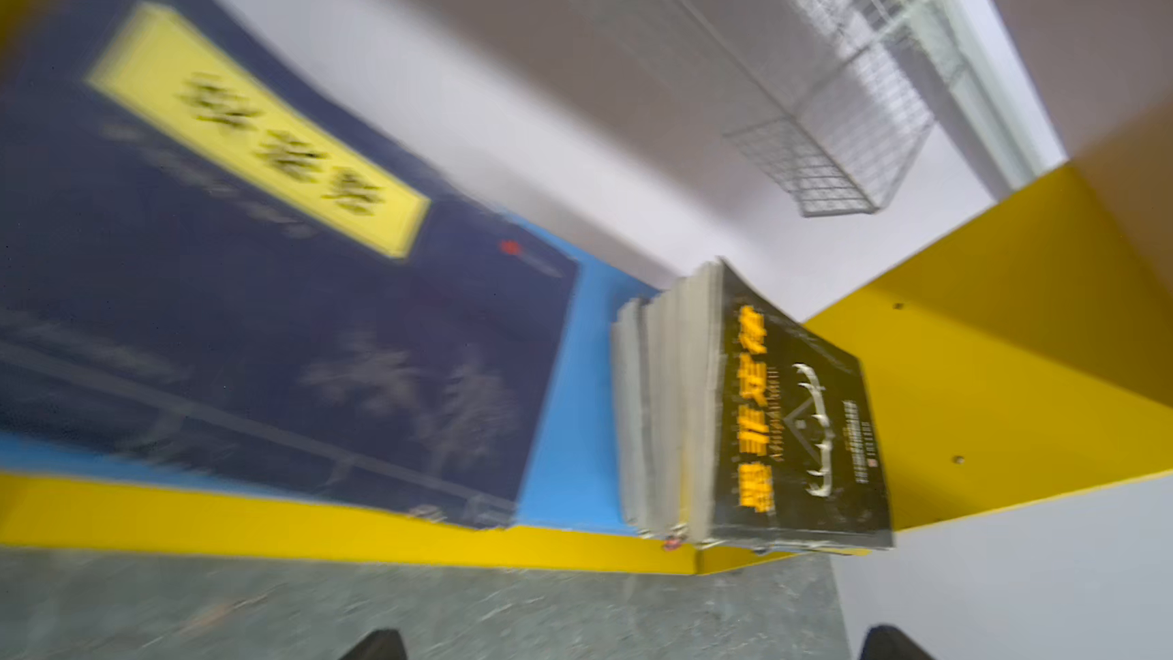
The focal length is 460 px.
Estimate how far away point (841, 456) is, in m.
0.33
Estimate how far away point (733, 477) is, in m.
0.25
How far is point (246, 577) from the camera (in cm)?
27.7
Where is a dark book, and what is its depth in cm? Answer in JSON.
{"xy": [745, 429], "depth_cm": 26.5}
